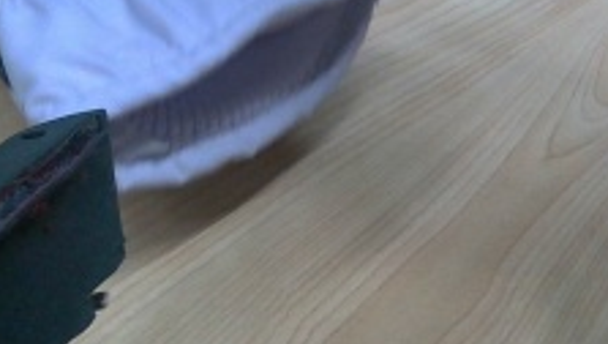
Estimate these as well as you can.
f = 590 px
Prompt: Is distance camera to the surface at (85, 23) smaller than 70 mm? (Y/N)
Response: N

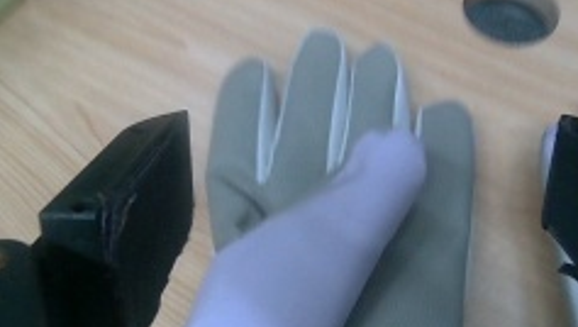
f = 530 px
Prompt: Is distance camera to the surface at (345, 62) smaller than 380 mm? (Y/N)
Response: Y

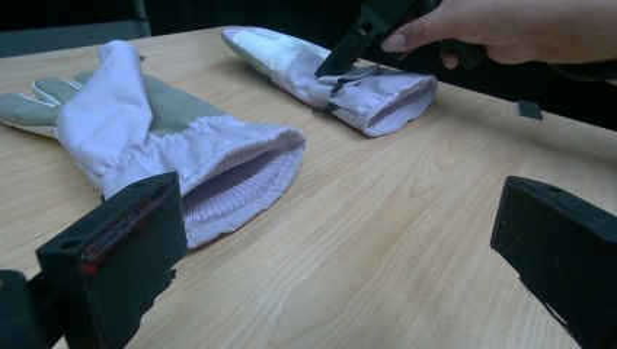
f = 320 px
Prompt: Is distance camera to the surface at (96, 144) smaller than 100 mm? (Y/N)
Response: N

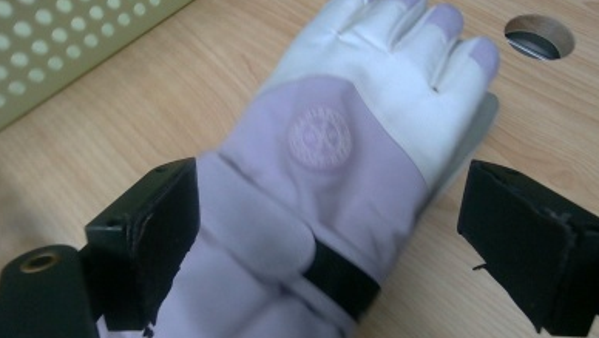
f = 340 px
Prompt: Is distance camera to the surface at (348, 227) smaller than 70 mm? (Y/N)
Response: N

